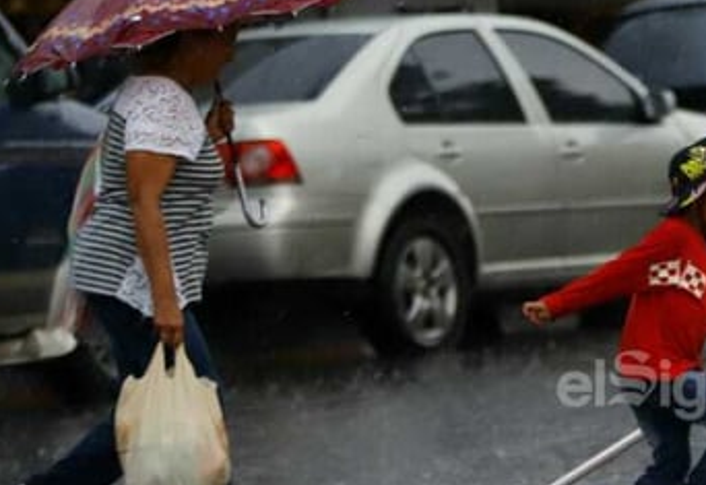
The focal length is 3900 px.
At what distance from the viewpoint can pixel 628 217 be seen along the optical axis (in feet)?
62.4

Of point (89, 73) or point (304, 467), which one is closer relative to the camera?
point (304, 467)

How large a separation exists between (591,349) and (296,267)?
1491mm

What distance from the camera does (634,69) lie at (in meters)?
21.1

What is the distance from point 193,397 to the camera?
9.81 metres

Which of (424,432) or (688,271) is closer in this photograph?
(688,271)

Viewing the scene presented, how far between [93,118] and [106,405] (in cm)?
123

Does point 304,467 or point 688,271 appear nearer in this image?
point 688,271

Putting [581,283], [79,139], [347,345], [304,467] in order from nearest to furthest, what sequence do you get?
[581,283], [304,467], [79,139], [347,345]

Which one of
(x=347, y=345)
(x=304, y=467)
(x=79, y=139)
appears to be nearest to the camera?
(x=304, y=467)

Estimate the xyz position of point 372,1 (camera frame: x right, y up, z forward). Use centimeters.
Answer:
(13, 154, 2489)

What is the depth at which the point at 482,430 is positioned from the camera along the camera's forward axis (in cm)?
1388

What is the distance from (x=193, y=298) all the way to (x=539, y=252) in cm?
832

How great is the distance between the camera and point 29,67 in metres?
10.5

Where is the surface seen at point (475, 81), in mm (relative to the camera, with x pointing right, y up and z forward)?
(579, 759, 18370)

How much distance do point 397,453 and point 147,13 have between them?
11.5ft

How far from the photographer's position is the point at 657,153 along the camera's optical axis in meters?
19.1

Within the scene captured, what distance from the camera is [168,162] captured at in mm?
10068

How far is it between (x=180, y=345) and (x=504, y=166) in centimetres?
846

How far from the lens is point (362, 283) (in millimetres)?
17317

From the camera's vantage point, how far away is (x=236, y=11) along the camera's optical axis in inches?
398

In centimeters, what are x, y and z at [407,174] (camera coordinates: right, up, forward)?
(25, 31, 1749)

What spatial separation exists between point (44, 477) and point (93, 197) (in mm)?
763
